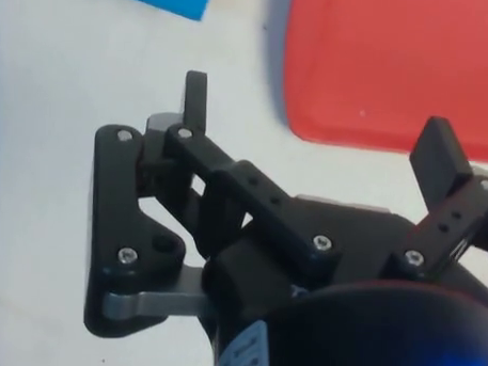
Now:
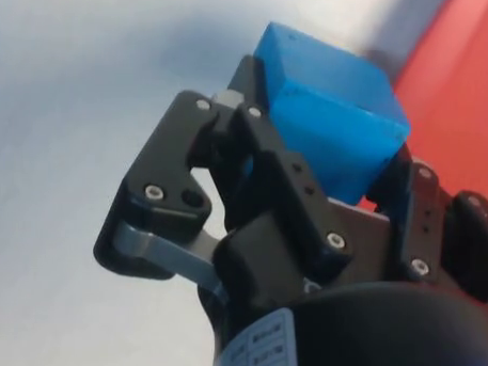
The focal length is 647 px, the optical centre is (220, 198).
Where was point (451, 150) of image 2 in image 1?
[373, 9]
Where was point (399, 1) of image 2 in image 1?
out of view
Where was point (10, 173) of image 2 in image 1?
[24, 50]
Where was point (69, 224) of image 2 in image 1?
[75, 93]
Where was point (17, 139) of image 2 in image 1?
[26, 21]
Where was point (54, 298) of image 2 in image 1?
[72, 159]
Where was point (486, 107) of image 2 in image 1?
out of view
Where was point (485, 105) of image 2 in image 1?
out of view
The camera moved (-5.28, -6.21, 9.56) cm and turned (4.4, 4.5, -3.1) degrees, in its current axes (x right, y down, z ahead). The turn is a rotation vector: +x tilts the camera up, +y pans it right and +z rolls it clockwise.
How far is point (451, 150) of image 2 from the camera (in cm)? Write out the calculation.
Same point in image 1: (373, 9)
Lens distortion: small
With the camera's turn undone = (373, 9) rotated by (-4.4, -4.5, 3.1) degrees = (326, 71)
Shift in x = 326 - 451 = -125 px
Pixels from centre = 326 - 220 = 106 px
Depth = (focal length × move right - pixels from centre × move ahead) / shift = (647 × (-5.28) - 106 × 9.56) / (-125) = (-3416.16 - 1013.36) / (-125) = -4429.52 / (-125) = 35.4 cm
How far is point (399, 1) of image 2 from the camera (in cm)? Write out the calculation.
Same point in image 1: out of view, so can't triangulate
Depth ≈ 30.5 cm
